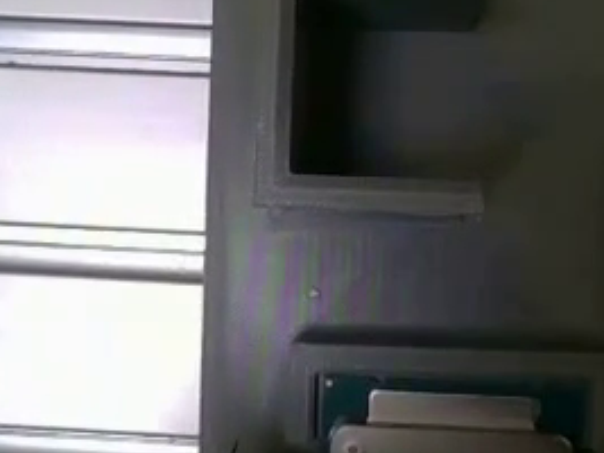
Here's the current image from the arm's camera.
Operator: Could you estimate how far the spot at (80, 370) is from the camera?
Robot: 17.8 centimeters
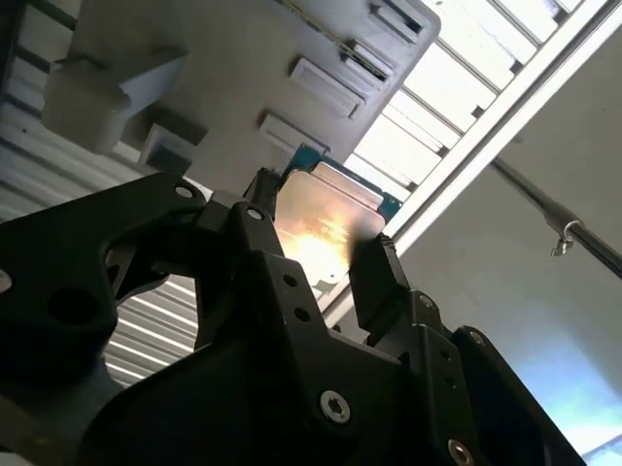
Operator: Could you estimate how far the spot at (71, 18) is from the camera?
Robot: 26.9 centimeters
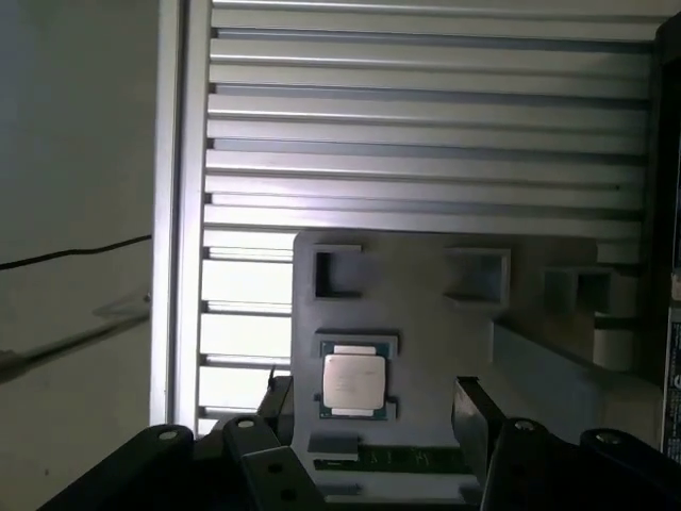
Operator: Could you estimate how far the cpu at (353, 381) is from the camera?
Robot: 28.8 centimeters
